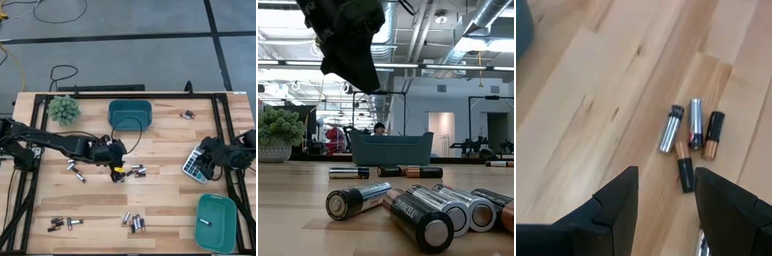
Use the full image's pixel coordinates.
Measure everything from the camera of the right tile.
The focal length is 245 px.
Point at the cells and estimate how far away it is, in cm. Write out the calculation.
Pixel: (692, 137)
Edges: (696, 98), (696, 149)
Size in the image = 149 − 98 = 51 px
Physical size ≈ 5.2 cm
Depth = focal length × physical size / size in the image = 245 × 5.2 / 51 = 25.0 cm
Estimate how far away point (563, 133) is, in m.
0.24
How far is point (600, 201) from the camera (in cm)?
7.2
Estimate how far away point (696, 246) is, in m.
0.22
